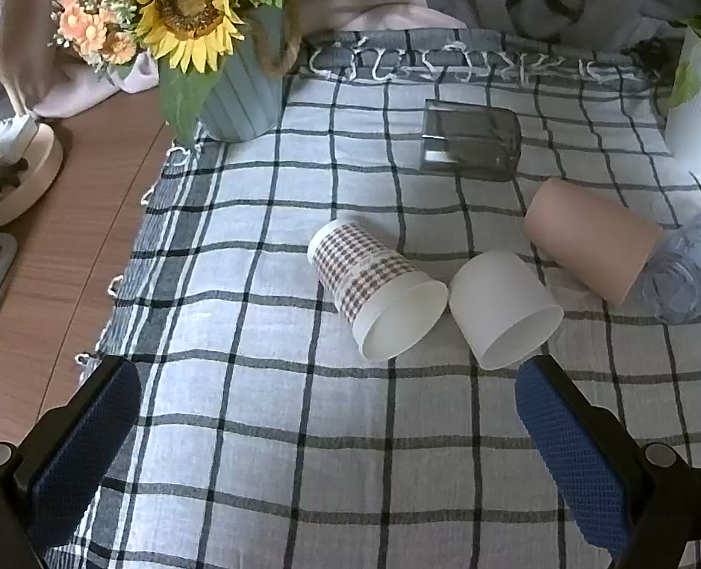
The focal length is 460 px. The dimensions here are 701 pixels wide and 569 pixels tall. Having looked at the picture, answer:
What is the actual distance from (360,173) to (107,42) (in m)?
0.267

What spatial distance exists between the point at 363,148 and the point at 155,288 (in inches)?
9.89

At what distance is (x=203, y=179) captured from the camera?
453 millimetres

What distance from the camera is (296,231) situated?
1.338 feet

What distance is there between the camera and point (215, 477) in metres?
0.293

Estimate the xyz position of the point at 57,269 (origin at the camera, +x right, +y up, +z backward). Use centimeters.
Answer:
(-30.3, 0.7, -40.7)

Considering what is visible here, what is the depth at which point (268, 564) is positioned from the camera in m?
0.260

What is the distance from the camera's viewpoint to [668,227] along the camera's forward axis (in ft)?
1.251

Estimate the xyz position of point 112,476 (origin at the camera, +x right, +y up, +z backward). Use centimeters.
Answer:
(-17.4, -15.0, -29.1)

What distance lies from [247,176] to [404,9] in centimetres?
30.8

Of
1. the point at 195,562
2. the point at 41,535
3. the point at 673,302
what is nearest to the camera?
the point at 41,535

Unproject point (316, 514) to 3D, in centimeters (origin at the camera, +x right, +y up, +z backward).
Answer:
(-2.1, -15.4, -27.9)

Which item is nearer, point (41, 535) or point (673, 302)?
point (41, 535)

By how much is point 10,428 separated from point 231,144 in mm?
380

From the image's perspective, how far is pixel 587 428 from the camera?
78 mm

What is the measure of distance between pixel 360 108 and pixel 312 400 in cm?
33.7

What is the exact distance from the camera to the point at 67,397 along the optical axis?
1.089 feet

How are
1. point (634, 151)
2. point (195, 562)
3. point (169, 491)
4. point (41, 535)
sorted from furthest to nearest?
point (634, 151)
point (169, 491)
point (195, 562)
point (41, 535)

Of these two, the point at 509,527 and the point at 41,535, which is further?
the point at 509,527

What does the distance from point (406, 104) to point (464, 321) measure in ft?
0.984

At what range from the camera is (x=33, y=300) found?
0.388 metres

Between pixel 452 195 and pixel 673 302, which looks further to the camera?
pixel 452 195

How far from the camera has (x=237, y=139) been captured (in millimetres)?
482
